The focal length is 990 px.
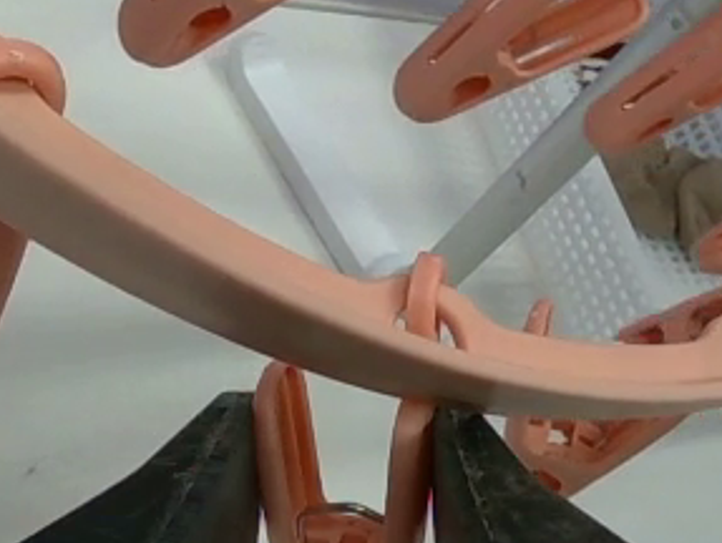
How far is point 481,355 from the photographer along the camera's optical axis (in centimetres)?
12.4

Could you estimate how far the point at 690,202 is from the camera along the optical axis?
28.05 inches

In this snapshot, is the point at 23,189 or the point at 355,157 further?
the point at 355,157

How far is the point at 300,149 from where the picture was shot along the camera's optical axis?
0.571 m

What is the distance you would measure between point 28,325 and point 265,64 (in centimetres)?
23.6

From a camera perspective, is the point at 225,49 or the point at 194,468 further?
the point at 225,49

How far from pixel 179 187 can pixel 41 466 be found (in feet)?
0.578

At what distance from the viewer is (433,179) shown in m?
0.637

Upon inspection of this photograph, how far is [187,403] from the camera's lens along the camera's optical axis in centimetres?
46.7

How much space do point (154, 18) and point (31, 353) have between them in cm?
28.0

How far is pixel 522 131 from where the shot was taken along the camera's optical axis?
2.178 ft

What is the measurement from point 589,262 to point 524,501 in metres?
0.568

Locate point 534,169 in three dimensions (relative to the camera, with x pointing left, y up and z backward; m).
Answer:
(-0.079, 0.046, -0.448)

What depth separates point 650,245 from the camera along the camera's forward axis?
0.707 metres

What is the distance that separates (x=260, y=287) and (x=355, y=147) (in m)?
0.515

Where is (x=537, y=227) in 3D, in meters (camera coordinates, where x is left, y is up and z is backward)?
(-0.117, 0.029, -0.656)

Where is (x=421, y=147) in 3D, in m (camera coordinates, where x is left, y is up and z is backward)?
(-0.040, 0.081, -0.649)

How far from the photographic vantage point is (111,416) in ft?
1.457

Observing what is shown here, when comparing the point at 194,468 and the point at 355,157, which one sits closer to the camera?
the point at 194,468

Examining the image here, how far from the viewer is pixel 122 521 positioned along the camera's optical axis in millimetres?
92

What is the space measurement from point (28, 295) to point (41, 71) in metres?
0.376
